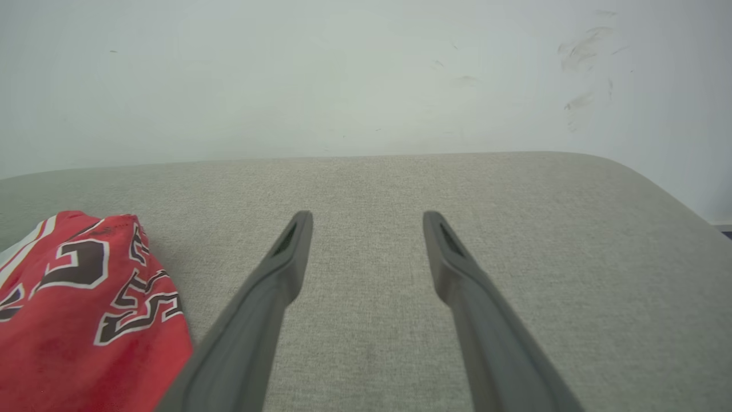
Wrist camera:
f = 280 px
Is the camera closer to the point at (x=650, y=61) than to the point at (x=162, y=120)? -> Yes
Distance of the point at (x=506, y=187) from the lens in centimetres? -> 31.3
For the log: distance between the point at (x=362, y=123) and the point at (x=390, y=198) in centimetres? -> 29.4
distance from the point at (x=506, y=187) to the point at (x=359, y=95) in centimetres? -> 32.4
